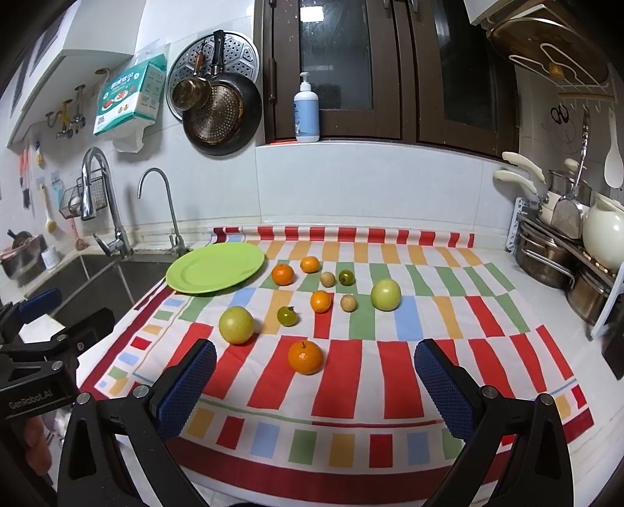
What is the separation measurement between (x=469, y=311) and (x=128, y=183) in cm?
101.8

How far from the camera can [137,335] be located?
30.5cm

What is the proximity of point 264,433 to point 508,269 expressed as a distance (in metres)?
0.614

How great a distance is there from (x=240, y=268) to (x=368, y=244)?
313mm

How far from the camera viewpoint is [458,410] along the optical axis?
0.061m

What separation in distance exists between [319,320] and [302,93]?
51.0 cm

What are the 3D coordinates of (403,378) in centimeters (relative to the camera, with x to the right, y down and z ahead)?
(10.3, 13.0, 24.9)

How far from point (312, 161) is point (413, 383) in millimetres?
508

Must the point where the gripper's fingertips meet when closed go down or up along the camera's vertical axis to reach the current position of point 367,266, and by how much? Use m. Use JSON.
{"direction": "up", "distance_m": 0.040}

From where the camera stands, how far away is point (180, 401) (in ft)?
0.220

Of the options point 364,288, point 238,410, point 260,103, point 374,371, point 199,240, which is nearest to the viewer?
point 238,410

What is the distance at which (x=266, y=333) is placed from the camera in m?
0.328

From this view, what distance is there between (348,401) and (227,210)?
57.6 cm

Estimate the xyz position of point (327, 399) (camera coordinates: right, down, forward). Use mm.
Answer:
(12, 142, 233)

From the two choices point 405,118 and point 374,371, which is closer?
point 374,371

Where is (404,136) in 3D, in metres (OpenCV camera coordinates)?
(0.235, -0.347, 0.536)

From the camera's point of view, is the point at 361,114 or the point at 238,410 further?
the point at 361,114

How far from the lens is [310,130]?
512 mm

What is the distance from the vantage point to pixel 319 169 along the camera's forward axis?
550 mm

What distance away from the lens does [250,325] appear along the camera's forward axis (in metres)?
0.300

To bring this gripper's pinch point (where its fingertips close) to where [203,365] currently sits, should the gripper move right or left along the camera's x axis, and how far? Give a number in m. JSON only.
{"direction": "left", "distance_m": 0.049}

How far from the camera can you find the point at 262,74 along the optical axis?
1.544 feet

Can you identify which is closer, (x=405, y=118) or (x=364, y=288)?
(x=364, y=288)

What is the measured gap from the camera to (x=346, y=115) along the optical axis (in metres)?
0.531

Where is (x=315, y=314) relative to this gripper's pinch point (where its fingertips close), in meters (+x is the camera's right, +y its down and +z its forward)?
(-0.001, 0.033, 0.234)

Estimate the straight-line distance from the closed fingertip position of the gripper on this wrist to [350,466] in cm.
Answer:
15.1

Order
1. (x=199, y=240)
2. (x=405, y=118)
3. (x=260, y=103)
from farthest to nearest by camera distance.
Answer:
(x=199, y=240) > (x=405, y=118) > (x=260, y=103)
